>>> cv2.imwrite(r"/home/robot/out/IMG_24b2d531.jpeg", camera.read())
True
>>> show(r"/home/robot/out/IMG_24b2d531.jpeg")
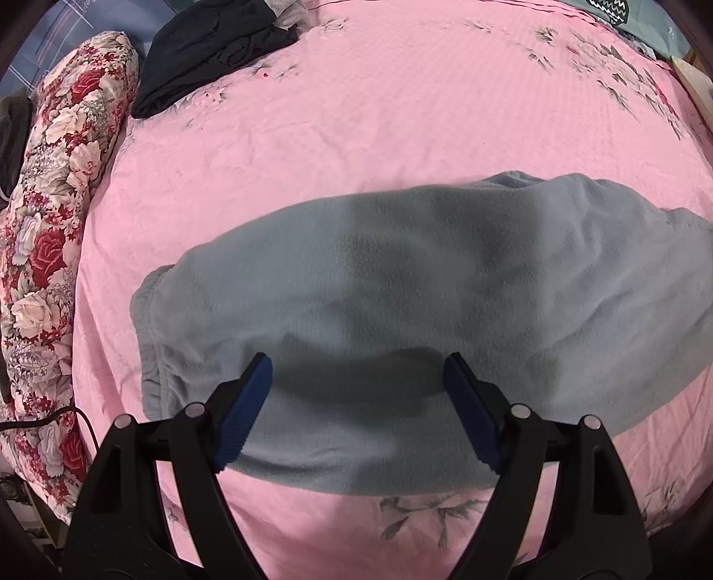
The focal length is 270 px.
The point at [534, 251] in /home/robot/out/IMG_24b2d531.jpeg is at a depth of 11.8cm.
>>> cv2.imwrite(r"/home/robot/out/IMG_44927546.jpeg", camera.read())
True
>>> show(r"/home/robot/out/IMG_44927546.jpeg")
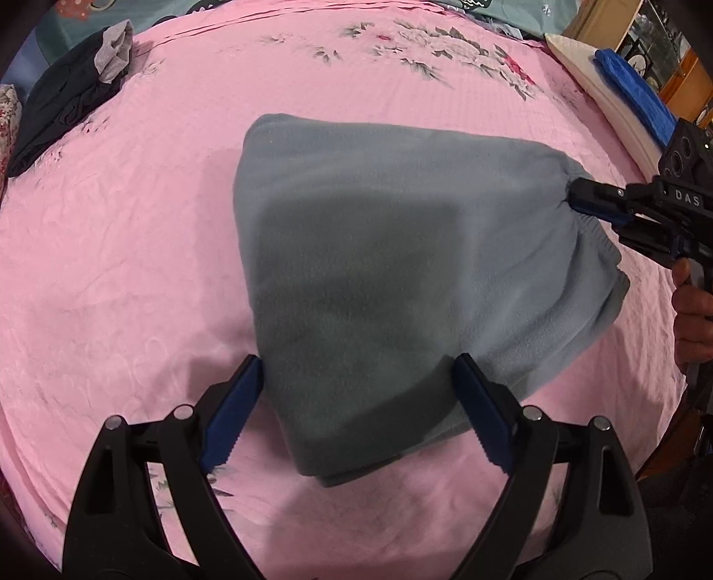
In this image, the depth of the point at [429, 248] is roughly 12.1cm.
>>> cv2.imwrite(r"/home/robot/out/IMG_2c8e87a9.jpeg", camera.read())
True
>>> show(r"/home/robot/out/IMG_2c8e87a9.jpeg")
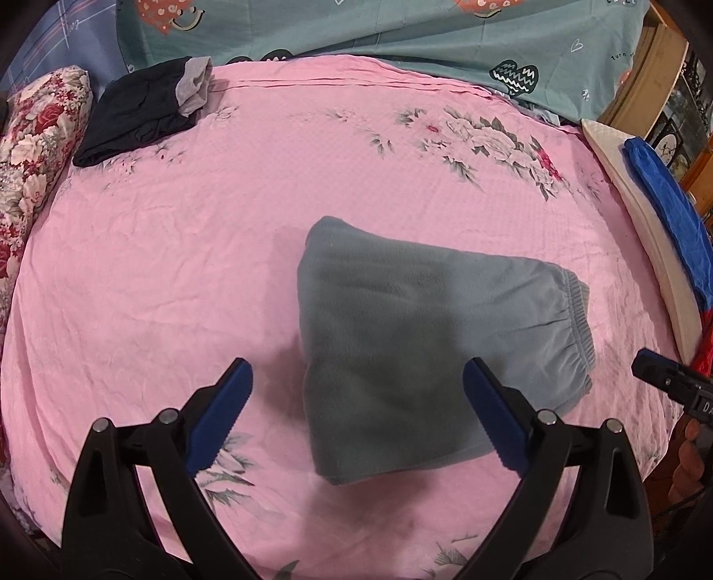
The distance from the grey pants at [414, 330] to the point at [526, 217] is 24.4cm.
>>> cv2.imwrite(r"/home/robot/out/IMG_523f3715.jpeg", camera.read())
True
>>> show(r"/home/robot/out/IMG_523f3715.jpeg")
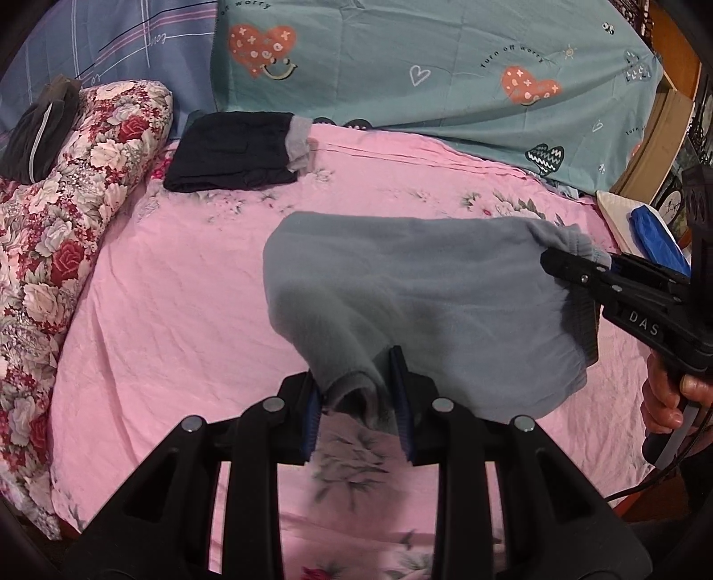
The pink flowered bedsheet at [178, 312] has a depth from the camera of 27.8cm.
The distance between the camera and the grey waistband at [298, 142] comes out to 38.1cm.
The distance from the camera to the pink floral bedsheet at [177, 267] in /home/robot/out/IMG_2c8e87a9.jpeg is 21.2cm.
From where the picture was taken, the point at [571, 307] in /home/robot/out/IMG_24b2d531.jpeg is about 11.2cm away.
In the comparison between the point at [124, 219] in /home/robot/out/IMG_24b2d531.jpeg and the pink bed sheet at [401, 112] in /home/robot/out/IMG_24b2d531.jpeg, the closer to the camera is the pink bed sheet at [401, 112] in /home/robot/out/IMG_24b2d531.jpeg.
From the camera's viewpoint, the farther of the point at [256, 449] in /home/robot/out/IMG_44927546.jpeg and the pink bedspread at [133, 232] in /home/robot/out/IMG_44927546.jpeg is the pink bedspread at [133, 232] in /home/robot/out/IMG_44927546.jpeg.
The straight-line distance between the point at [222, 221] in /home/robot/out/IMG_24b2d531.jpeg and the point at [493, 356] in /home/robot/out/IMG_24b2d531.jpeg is 18.8cm.
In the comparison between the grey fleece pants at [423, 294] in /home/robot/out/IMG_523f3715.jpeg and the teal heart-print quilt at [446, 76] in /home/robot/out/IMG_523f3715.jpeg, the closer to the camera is the grey fleece pants.
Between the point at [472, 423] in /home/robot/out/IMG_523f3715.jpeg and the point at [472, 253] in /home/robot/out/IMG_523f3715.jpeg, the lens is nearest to the point at [472, 423] in /home/robot/out/IMG_523f3715.jpeg.
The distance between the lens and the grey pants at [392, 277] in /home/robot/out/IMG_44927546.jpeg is 11.4cm.
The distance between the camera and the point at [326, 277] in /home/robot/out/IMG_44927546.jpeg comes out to 11.1cm.
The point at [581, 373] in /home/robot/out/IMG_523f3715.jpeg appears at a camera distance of 15.3cm.
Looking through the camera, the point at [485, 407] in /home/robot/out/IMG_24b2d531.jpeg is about 7.4cm away.
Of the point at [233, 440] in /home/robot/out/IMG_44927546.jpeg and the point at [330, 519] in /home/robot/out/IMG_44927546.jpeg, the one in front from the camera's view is the point at [233, 440] in /home/robot/out/IMG_44927546.jpeg.
